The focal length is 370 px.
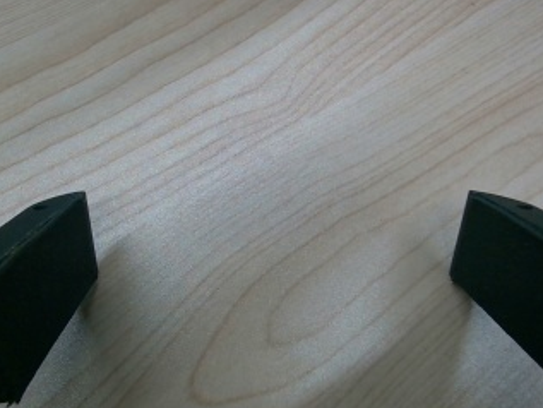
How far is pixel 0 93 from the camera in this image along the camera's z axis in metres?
0.081

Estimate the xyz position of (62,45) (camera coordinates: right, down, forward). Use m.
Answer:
(-0.052, -0.039, 0.088)

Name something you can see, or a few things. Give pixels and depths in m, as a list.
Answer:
- pale wooden table (247, 127): 0.081 m

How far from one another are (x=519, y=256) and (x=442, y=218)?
0.071ft

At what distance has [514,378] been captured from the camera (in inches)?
2.57

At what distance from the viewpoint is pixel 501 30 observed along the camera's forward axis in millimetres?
100

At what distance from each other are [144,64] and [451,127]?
0.072 meters

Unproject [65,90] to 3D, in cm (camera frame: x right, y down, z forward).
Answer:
(-4.8, -2.6, 8.2)

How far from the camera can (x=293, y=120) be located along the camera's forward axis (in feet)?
0.273

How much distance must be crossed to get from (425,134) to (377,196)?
20mm

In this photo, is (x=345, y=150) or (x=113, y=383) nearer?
(x=113, y=383)

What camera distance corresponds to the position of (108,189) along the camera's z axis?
7.3 centimetres

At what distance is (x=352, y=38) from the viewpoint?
9.5 cm

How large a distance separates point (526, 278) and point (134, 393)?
62 mm

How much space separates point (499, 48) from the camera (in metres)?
0.097

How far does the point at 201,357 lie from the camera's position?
0.062 metres
